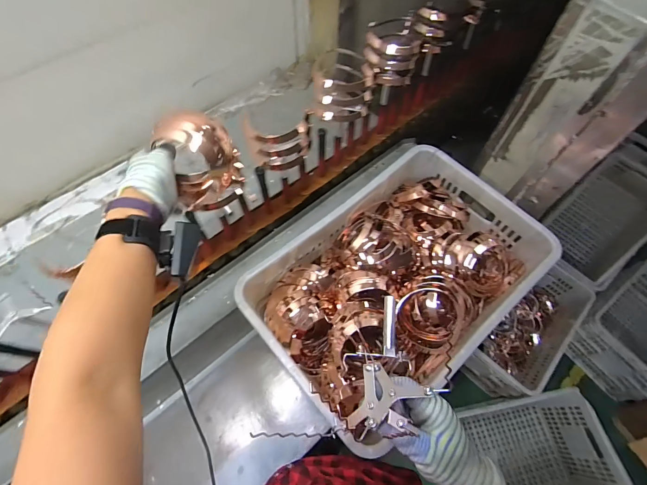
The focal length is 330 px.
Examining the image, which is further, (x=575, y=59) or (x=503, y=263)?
(x=503, y=263)

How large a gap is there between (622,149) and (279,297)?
216.2 cm

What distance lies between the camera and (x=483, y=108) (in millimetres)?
1186

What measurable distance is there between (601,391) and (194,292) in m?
1.673

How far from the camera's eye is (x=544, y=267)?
603 mm

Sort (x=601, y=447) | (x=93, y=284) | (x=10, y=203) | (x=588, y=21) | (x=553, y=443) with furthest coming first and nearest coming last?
(x=553, y=443)
(x=601, y=447)
(x=10, y=203)
(x=588, y=21)
(x=93, y=284)

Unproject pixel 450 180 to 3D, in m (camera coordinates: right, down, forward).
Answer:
(0.282, -0.137, 0.743)

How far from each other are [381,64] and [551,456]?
1491 mm

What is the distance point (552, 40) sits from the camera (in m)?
0.507

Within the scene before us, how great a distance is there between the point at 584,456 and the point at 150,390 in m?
1.405

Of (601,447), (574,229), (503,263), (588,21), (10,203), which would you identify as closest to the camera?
(588,21)

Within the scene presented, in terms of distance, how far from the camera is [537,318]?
4.573 ft

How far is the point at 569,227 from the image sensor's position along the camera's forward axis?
1.497m

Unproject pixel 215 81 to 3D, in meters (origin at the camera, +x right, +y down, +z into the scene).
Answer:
(-0.283, -0.423, 0.878)

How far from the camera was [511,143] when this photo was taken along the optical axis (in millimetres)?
673

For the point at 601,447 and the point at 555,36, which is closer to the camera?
the point at 555,36

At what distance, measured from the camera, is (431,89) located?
89.6cm

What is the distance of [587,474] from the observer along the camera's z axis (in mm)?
1135

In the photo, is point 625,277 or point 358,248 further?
point 625,277

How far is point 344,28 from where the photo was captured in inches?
34.73

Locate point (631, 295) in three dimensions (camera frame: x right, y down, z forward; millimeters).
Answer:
(1352, 231, 1468)

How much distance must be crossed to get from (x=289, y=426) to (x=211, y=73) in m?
0.872

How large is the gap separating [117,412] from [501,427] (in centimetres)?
149.1
